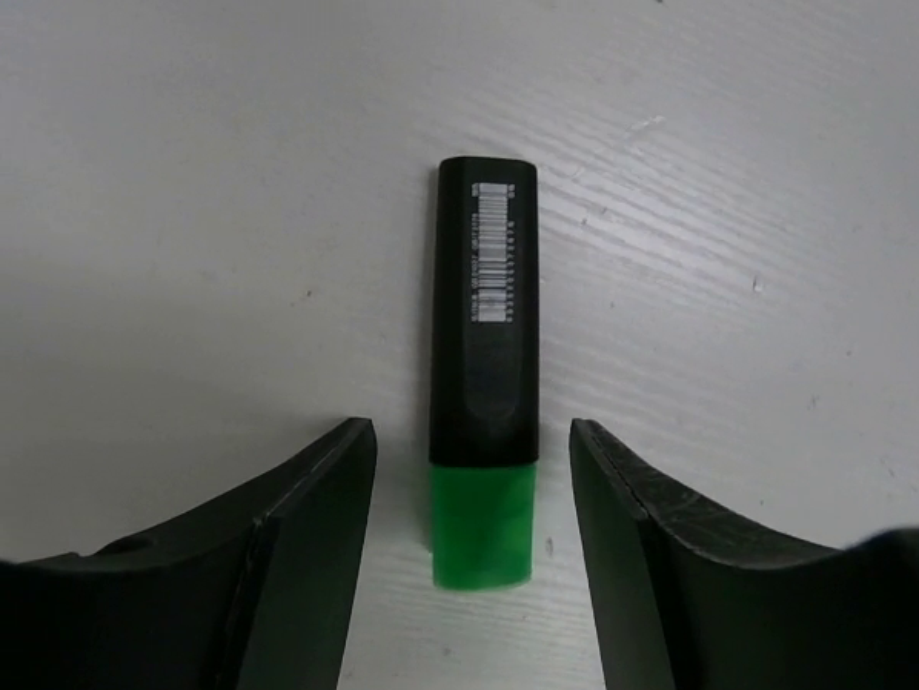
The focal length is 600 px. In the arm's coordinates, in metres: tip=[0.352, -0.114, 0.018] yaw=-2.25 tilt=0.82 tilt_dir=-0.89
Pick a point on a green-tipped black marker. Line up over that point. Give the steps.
Green-tipped black marker: pixel (484, 325)
Going straight down, the gripper lands at: (471, 430)
Gap right in the picture ≈ 0.003 m
Gap up in the picture ≈ 0.027 m
Picture right, in the arm's axes = (cos(yaw), sin(yaw)) = (cos(-2.25), sin(-2.25)) = (-0.628, -0.778)
Picture up, in the arm's axes = (-sin(yaw), cos(yaw)) = (0.778, -0.628)
Move = gap right · picture right + gap up · picture up = 0.003 · (-0.628, -0.778) + 0.027 · (0.778, -0.628) = (0.019, -0.019) m
Goal = tip + move = (0.352, -0.114) + (0.019, -0.019) = (0.371, -0.133) m
Distance to move = √(0.019² + (-0.019)²) = 0.027 m
Lined up before the move (within 0.02 m)? 0.027 ≥ 0.02, so no
